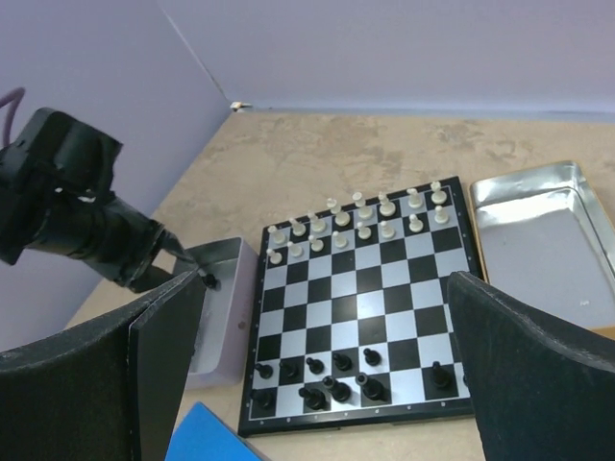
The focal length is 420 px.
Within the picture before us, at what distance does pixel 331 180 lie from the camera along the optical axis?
0.639m

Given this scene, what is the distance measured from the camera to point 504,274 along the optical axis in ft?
1.409

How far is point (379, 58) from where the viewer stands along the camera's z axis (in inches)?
24.53

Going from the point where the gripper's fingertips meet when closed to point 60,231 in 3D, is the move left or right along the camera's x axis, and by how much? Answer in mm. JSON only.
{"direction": "left", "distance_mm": 222}

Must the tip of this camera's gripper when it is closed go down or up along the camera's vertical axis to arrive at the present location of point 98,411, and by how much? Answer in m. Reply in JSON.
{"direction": "down", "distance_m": 0.018}

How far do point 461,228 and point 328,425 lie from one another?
258 millimetres

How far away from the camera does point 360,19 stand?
0.584 metres

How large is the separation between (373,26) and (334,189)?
235mm

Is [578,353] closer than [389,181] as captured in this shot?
Yes

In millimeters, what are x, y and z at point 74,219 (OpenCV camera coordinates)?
(-208, -10, 383)

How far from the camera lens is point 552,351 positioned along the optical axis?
7.7cm

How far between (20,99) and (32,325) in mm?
353

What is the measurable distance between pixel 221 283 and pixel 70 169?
0.285 metres

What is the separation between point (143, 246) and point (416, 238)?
0.305 m

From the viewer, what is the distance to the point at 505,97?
56.8 centimetres

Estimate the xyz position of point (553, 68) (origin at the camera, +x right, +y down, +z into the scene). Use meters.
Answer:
(0.305, -0.200, 0.500)

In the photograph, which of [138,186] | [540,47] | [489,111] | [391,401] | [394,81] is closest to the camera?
[391,401]

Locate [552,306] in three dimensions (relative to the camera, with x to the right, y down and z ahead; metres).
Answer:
(0.238, 0.074, 0.390)

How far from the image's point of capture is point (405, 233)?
1.635 ft

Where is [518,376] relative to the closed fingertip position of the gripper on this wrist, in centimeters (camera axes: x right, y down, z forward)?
(4.2, 1.6, -5.7)

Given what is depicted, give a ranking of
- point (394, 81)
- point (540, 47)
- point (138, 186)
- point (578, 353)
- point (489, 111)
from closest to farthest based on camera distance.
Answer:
point (578, 353), point (540, 47), point (489, 111), point (394, 81), point (138, 186)

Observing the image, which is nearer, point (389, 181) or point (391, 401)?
point (391, 401)

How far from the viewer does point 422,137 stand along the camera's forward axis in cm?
60.7

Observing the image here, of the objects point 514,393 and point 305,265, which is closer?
point 514,393

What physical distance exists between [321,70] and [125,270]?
18.02 inches

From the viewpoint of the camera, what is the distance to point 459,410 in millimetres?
362

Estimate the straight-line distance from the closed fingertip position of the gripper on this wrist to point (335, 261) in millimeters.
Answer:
372
